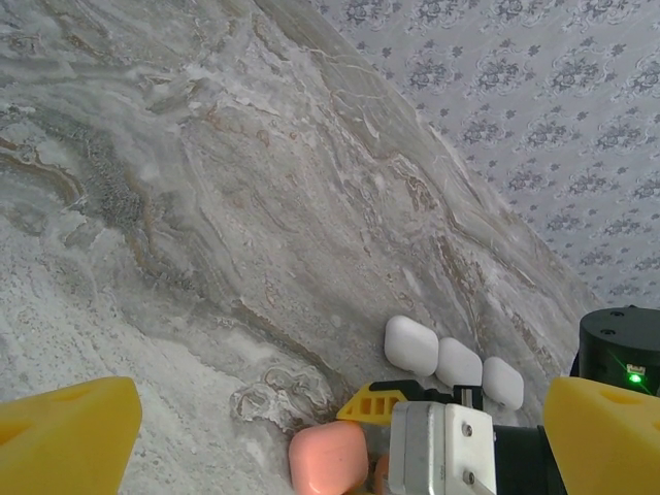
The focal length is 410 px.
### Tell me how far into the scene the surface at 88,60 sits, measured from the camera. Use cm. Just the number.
26.6

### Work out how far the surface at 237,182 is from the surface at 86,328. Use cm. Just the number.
14.8

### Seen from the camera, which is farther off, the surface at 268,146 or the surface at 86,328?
surface at 268,146

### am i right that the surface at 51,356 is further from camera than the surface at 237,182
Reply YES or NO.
NO

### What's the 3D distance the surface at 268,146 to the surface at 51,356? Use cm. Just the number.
21.9

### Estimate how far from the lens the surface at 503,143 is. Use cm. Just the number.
58.2

